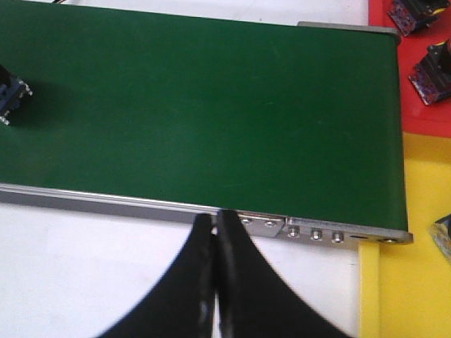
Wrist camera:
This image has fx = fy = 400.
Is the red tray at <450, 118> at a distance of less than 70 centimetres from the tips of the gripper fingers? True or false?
true
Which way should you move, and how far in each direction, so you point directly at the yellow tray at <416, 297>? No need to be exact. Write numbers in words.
fourteen centimetres right; fourteen centimetres down
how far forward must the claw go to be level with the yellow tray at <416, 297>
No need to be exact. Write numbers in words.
fourteen centimetres
